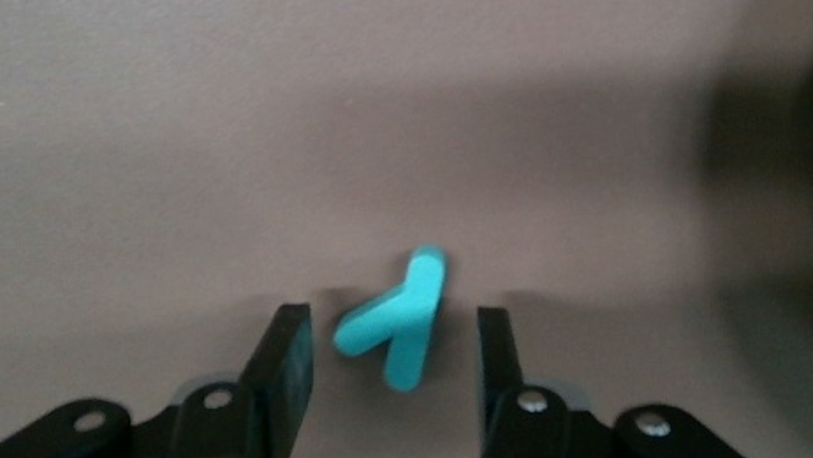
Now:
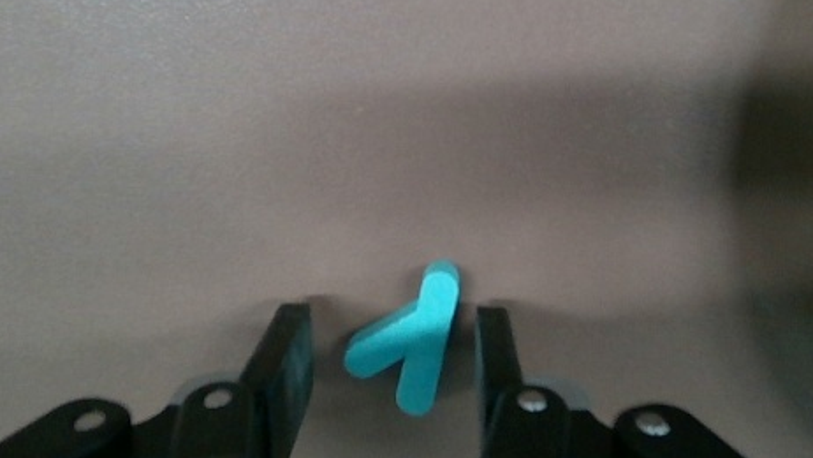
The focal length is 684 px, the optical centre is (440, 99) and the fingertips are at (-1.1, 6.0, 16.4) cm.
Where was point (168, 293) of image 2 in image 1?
[168, 277]
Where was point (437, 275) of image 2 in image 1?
[423, 259]
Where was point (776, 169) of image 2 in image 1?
[746, 160]
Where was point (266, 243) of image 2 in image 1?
[261, 229]
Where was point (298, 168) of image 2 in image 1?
[291, 157]
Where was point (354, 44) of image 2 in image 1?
[344, 39]
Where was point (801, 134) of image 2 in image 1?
[771, 126]
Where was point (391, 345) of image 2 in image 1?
[379, 324]
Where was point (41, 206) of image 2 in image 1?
[46, 193]
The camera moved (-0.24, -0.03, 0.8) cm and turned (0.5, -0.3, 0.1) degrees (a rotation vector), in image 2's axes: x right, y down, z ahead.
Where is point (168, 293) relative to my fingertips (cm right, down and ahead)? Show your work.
Match in image 1: (168, 277)
Lens distortion: small
Corrected for the turn = (168, 277) rotated by (-0.5, 0.3, -0.1) degrees = (172, 283)
Disparity in y = 283 - 293 = -10 px
Pixels from centre = 283 - 99 = 184 px
Depth = (focal length · move down - pixels from centre · move ahead) / disparity = (684 · (-0.03) - 184 · 0.8) / (-10) = (-20.52 - 147.2) / (-10) = -167.72 / (-10) = 16.8 cm
Right of the camera = (x - centre x) · depth / focal length = (168 - 440) · 16.8 / 684 = -6.7 cm
Down from the camera = (y - centre y) · depth / focal length = (293 - 99) · 16.8 / 684 = 4.8 cm
Offset = (right, down, depth) - fingertips = (-6.7, 4.8, 16.8) - (-1.1, 6.0, 16.4) = (-5.6, -1.2, 0.4) cm
Would the fingertips close on that exact spot? no
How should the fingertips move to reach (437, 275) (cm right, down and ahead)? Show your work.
Match in image 1: (423, 259)
Lens distortion: small
Corrected for the turn = (423, 259) rotated by (-0.5, 0.3, -0.1) degrees = (427, 265)
Disparity in x = 427 - 437 = -10 px
Pixels from centre = 427 - 440 = -13 px
Depth = (focal length · move right - pixels from centre · move ahead) / disparity = (684 · (-0.24) - (-13) · 0.8) / (-10) = (-164.16 - (-10.4)) / (-10) = -153.76 / (-10) = 15.4 cm
Right of the camera = (x - centre x) · depth / focal length = (437 - 440) · 15.4 / 684 = -0.1 cm
Down from the camera = (y - centre y) · depth / focal length = (275 - 99) · 15.4 / 684 = 4.0 cm
Offset = (right, down, depth) - fingertips = (-0.1, 4.0, 15.4) - (-1.1, 6.0, 16.4) = (1.0, -2.0, -1.0) cm
Would the fingertips close on that exact spot? no
